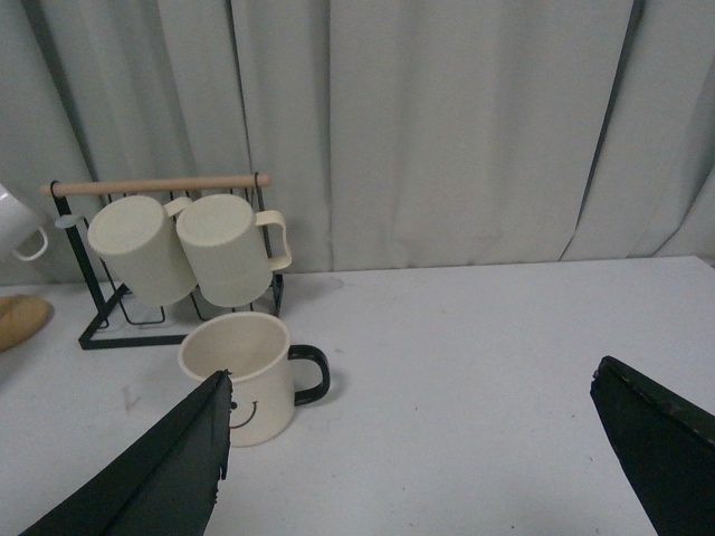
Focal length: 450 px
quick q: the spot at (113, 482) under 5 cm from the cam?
no
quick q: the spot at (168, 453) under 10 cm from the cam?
yes
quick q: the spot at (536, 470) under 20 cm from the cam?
no
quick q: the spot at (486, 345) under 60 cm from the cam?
yes
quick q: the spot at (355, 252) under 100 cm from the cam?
yes
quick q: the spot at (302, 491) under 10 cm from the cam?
no
